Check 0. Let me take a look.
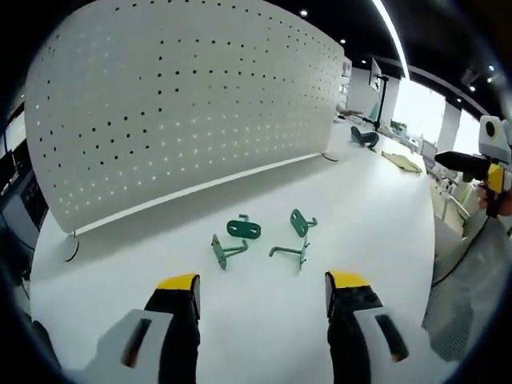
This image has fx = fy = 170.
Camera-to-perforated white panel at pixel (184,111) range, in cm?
20.8 centimeters
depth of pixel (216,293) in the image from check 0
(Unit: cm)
15.3 centimeters
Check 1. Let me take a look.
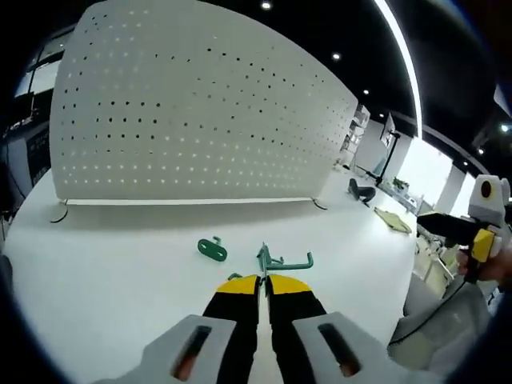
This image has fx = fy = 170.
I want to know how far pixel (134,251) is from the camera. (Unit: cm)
17.7 centimeters
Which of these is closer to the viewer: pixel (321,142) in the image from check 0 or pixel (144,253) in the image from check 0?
Pixel (144,253) in the image from check 0
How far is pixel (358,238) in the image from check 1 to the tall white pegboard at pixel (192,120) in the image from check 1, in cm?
49.1 centimeters
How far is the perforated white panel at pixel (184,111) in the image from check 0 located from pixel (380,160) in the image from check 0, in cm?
74.1 centimeters
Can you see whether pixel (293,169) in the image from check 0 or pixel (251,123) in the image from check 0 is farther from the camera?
Pixel (293,169) in the image from check 0
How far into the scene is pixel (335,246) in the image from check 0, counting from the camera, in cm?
21.6 centimeters
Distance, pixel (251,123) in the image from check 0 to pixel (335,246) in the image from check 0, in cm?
25.3 centimeters
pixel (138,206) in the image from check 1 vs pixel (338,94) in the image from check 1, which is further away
Pixel (338,94) in the image from check 1
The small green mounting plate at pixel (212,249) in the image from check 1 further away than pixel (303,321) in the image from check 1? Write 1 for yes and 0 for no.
1
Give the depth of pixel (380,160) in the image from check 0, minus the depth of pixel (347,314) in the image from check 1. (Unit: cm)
40.3 centimeters
